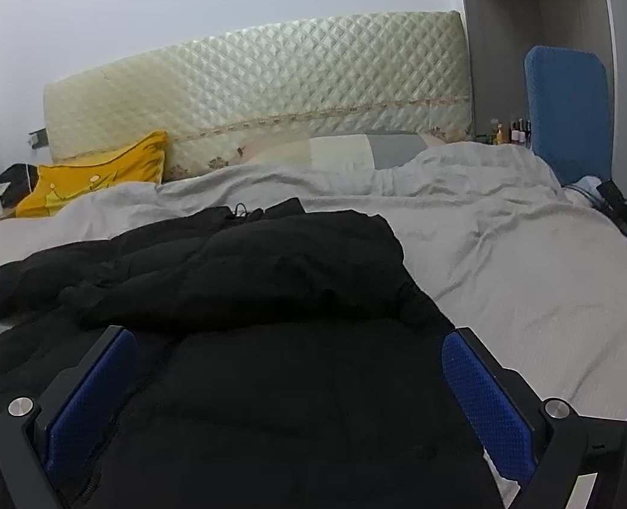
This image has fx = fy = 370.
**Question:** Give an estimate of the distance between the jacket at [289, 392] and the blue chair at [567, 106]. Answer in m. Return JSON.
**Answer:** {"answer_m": 1.071}

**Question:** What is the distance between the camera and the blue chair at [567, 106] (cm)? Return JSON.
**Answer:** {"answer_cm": 82.1}

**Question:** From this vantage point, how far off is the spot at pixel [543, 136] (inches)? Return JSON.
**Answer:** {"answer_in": 33.7}

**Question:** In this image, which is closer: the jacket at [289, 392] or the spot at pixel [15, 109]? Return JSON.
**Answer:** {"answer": "jacket at [289, 392]"}

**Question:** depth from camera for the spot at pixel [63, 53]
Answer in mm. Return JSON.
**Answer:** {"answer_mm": 1137}

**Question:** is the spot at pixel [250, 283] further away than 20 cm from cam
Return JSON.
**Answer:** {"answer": true}

